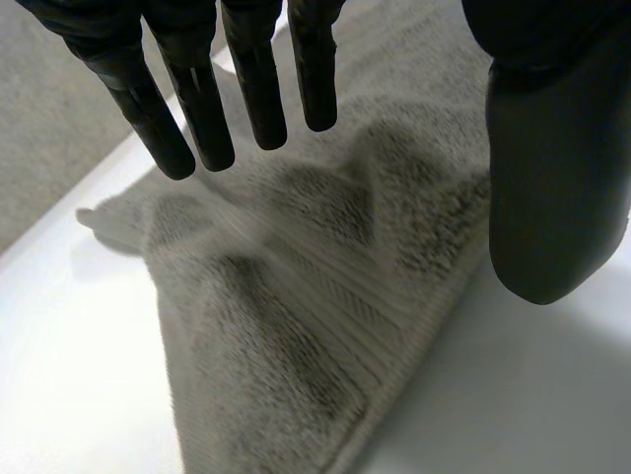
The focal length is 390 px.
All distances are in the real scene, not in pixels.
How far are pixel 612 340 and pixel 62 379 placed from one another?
32.7 centimetres

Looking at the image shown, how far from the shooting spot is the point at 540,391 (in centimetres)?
14.1

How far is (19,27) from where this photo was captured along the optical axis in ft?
1.929

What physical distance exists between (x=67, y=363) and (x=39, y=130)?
527 mm

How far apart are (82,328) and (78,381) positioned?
5.2cm

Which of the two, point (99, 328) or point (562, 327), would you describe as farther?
point (99, 328)

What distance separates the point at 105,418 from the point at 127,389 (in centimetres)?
1.9

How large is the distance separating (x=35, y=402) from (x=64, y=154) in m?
0.529

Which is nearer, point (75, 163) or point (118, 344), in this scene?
point (118, 344)

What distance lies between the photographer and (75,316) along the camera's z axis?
319 mm

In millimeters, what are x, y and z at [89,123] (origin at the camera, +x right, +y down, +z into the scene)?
(-398, -204, 672)

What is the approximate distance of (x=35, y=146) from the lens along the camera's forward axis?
64.2 centimetres

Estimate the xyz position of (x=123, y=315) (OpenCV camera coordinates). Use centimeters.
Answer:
(-14.5, 5.7, 29.0)

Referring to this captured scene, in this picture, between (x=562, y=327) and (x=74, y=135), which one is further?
(x=74, y=135)

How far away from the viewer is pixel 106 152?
0.697m

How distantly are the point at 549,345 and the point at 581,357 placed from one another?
0.42 inches

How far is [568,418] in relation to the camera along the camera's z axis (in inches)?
5.24

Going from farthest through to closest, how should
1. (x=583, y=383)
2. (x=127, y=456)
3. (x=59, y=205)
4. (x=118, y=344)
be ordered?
1. (x=59, y=205)
2. (x=118, y=344)
3. (x=127, y=456)
4. (x=583, y=383)

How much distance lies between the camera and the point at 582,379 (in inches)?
5.46

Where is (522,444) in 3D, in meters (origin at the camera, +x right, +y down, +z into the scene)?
(0.071, 0.071, 0.133)

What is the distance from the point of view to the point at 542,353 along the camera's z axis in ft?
0.488

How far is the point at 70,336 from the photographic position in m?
0.305

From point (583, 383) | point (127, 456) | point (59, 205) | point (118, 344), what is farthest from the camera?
point (59, 205)
